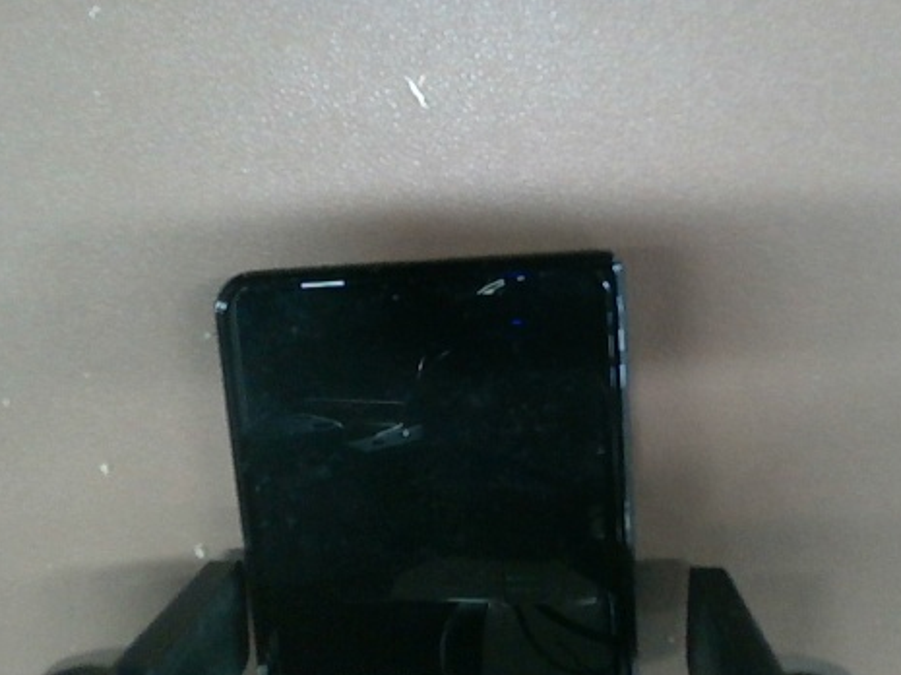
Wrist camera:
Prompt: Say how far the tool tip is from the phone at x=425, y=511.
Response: about 4.0 cm

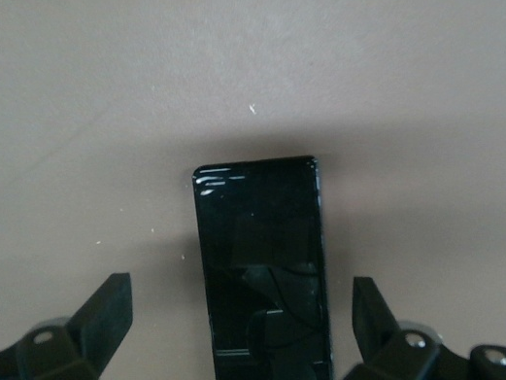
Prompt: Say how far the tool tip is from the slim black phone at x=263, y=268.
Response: about 5.4 cm

